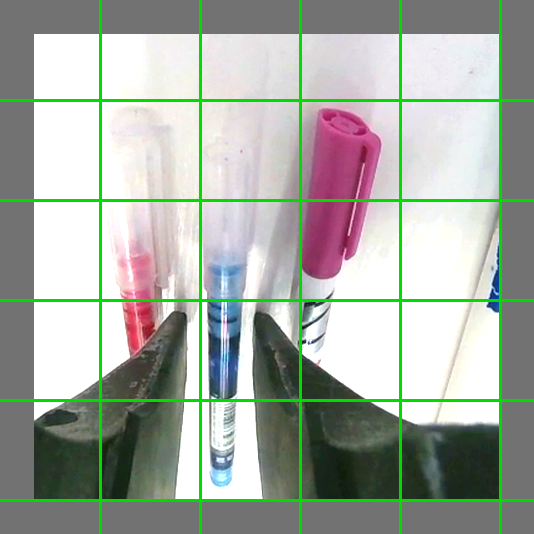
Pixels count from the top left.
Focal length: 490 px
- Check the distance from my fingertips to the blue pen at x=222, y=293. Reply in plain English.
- The blue pen at x=222, y=293 sits 20 millimetres from the gripper's fingertips.
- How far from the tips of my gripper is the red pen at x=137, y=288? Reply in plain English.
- The red pen at x=137, y=288 lies roughly 28 millimetres from the fingertips.
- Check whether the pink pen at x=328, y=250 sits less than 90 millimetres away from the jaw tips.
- yes
